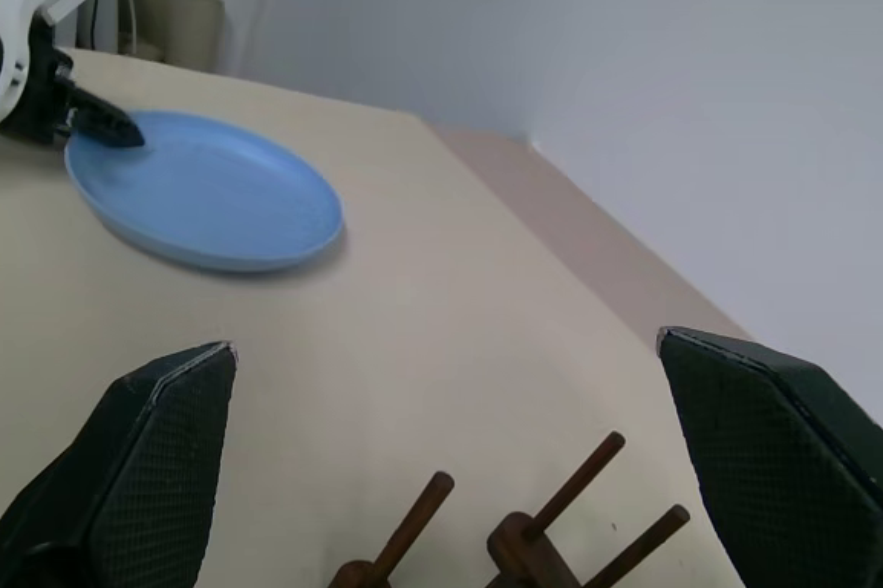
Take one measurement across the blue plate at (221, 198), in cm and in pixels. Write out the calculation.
Real size ≈ 19.1 cm
Endpoints: (65, 149), (337, 235)
Apparent size = √((337 - 65)² + (235 - 149)²) = 285 px
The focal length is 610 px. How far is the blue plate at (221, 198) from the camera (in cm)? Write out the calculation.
Distance = focal length · real size / apparent size = 610 · 19.1 / 285 = 40.9 cm
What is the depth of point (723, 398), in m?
0.083
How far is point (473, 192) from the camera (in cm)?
67.5
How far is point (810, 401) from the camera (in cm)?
7.0
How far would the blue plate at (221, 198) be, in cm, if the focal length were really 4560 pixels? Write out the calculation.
Distance = focal length · real size / apparent size = 4560 · 19.1 / 285 = 305.6 cm
